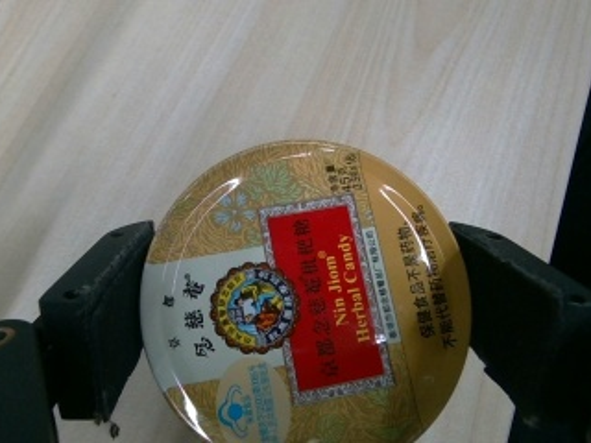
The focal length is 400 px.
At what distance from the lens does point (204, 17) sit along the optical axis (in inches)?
6.11

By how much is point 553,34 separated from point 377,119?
9.0cm

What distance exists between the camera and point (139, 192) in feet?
0.446

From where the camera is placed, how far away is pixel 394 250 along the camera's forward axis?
0.082 m

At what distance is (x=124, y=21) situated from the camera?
0.491 feet

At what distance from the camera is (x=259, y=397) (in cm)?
7.6

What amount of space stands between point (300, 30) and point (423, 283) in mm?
121

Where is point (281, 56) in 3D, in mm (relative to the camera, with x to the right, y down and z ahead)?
(-6, -65, 156)

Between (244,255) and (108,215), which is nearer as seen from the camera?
(244,255)

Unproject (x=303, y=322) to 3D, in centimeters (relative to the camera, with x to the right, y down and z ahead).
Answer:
(0.1, 2.0, 7.9)

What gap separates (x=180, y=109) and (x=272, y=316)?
9.8 centimetres

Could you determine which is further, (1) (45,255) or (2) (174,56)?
(2) (174,56)

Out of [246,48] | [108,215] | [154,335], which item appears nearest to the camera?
[154,335]

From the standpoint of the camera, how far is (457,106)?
0.535 feet

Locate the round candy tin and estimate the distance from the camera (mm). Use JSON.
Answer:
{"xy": [303, 294], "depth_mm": 79}

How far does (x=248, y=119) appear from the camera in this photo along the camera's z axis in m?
0.148

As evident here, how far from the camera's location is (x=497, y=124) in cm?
16.4

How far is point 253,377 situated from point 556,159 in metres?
0.151
